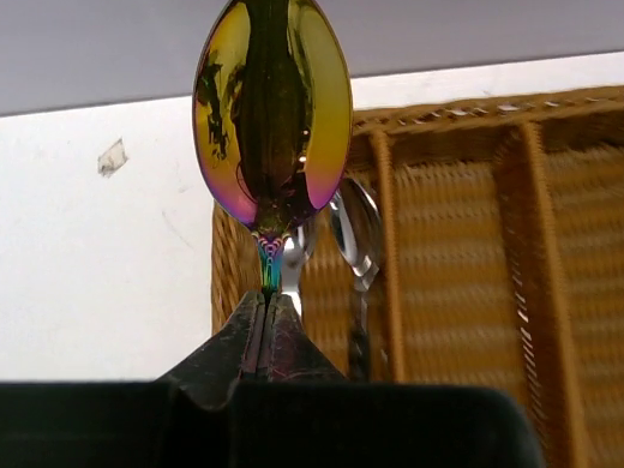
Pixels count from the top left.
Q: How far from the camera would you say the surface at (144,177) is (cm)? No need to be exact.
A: Roughly 37 centimetres
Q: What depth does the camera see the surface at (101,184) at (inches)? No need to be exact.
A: Roughly 15 inches
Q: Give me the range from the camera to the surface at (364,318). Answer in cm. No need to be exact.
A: Roughly 31 centimetres
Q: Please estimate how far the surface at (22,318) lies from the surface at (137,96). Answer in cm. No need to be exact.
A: Roughly 20 centimetres
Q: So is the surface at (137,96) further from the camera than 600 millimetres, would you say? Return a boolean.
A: False
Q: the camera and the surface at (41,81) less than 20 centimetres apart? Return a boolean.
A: False
